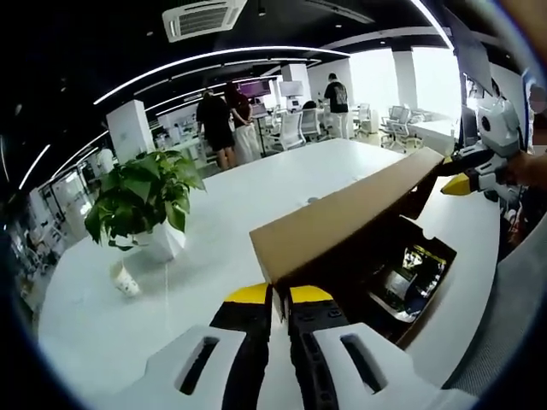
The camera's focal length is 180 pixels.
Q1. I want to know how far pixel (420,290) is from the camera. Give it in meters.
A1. 0.185 m.

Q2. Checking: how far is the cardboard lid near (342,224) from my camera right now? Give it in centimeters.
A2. 11.5 cm.

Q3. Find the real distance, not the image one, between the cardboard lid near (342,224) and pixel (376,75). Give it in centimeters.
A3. 582.2 cm.

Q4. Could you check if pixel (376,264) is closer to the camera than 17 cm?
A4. No.

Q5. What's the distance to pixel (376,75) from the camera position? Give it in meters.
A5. 3.670 m.

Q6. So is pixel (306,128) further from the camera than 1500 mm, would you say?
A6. Yes.

